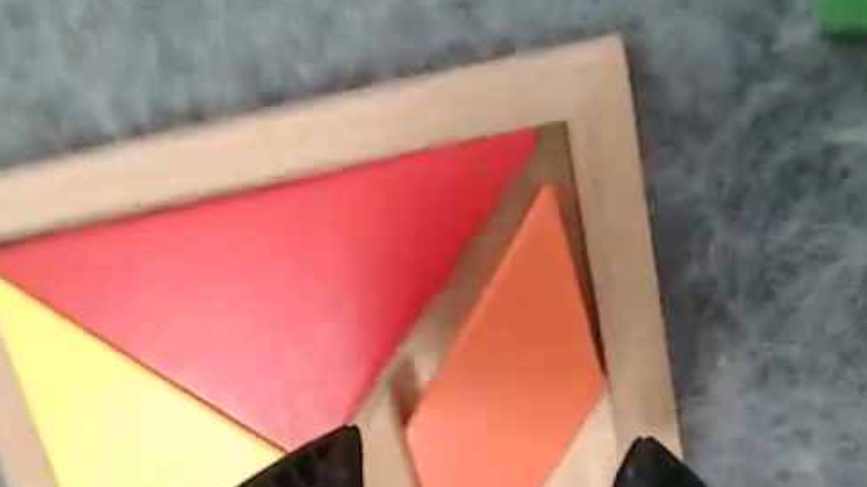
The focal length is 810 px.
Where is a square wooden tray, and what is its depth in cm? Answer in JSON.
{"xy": [273, 134], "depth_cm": 12.9}
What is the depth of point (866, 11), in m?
0.114
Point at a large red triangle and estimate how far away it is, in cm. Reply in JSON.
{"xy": [291, 314], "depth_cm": 13.6}
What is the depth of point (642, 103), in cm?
12.8
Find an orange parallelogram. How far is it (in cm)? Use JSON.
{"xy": [509, 395], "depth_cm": 13.6}
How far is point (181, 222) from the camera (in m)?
0.135
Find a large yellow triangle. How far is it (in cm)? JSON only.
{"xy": [110, 433], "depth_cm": 14.6}
